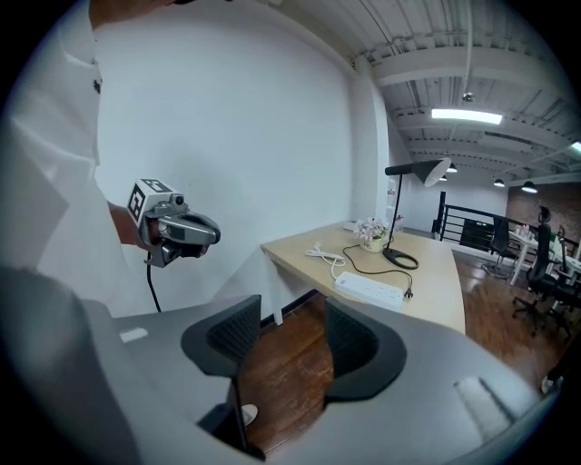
How far does the camera sit from point x=390, y=287 (centimeters)? Roughly is fine.
Answer:
38cm
What is the distance between the camera and point x=332, y=155 (centimeters)? Roughly is fine.
Answer:
114cm
Is point x=402, y=196 nearer to the point the photo was taken from than point x=341, y=219?
Answer:
no
Tell me the distance between point x=402, y=196 and point x=300, y=285. Measure in centimeters. Roughly is fine.
Answer:
490cm
